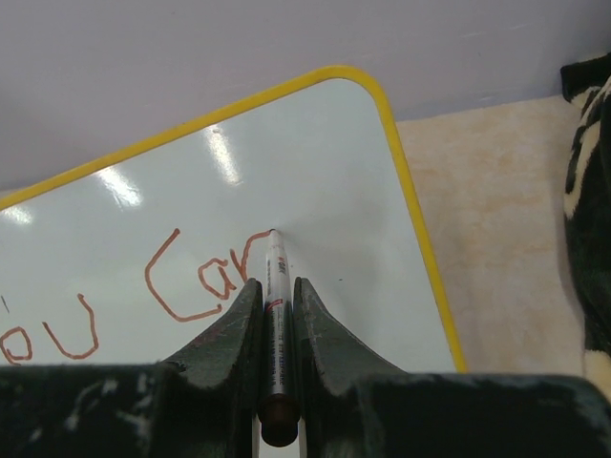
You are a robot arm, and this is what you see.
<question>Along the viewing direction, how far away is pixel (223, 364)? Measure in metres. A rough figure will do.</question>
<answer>Around 0.08 m.</answer>
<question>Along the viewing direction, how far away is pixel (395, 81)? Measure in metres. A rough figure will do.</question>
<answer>Around 0.47 m.</answer>
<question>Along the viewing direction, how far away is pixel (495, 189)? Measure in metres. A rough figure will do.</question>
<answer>Around 0.41 m.</answer>
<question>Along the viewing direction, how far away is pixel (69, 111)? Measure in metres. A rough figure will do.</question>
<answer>Around 0.54 m.</answer>
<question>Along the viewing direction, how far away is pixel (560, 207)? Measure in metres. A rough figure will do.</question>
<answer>Around 0.38 m.</answer>
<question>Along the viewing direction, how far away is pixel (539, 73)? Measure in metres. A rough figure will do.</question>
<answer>Around 0.45 m.</answer>
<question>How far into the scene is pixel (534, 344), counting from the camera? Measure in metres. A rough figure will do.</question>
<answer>Around 0.33 m.</answer>
